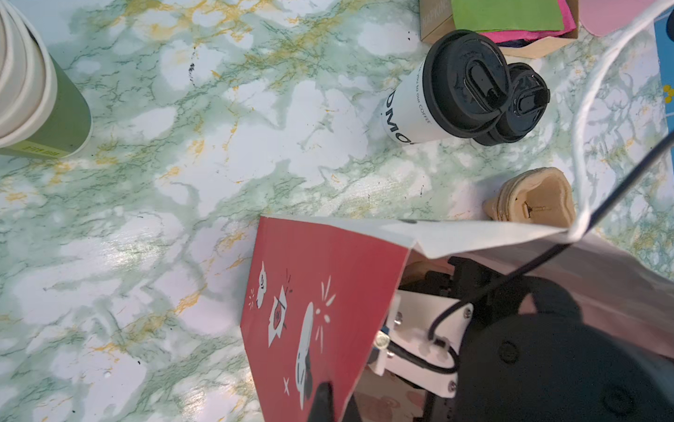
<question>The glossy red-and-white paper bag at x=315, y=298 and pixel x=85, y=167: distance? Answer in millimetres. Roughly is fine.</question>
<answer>276</answer>
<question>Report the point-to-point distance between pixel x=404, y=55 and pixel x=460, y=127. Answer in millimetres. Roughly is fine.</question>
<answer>154</answer>
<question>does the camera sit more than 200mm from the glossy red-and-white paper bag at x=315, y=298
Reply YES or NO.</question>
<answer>NO</answer>
